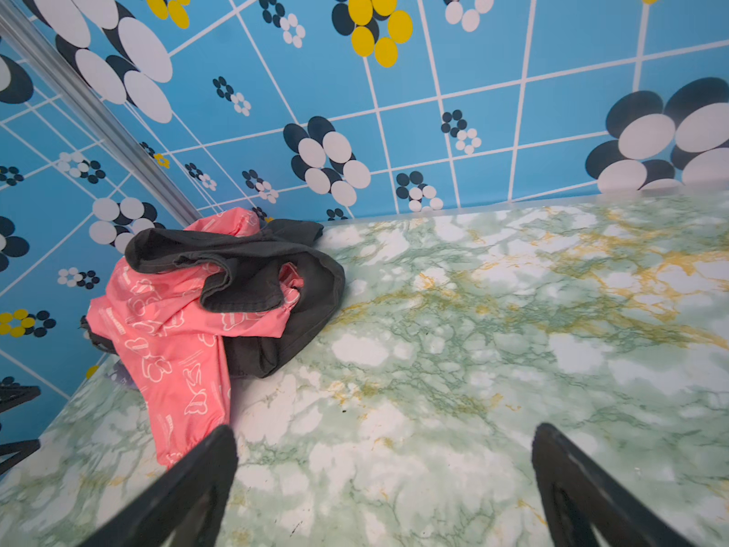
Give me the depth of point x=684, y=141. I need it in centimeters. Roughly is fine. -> Approximately 35 cm.
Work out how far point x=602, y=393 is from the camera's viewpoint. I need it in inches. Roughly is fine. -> Somewhere near 10 in.
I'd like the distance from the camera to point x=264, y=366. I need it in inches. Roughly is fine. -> Somewhere near 16 in.
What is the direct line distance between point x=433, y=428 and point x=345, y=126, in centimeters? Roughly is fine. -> About 44 cm.
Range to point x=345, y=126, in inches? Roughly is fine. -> 20 in.
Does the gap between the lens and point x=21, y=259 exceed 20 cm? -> Yes.
